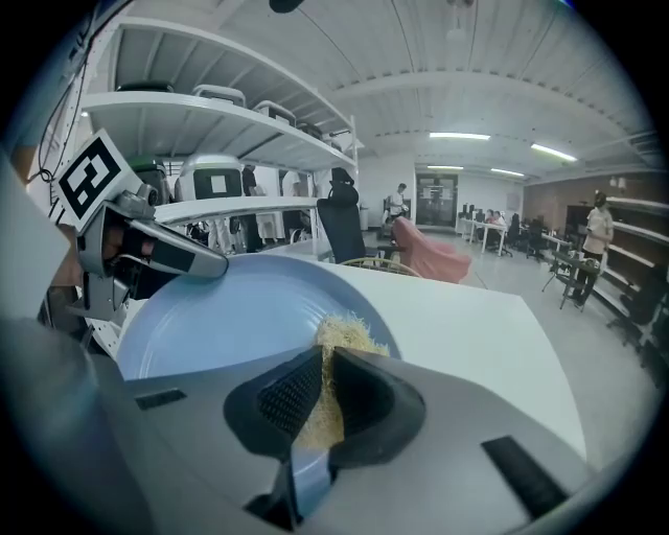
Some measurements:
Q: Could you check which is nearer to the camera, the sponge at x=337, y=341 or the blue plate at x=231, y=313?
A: Looks like the sponge.
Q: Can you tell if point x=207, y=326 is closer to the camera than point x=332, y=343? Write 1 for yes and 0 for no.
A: 0
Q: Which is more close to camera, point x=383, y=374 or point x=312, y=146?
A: It looks like point x=383, y=374 is nearer.
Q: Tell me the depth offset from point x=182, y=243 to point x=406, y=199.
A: That's about 426.7 cm.
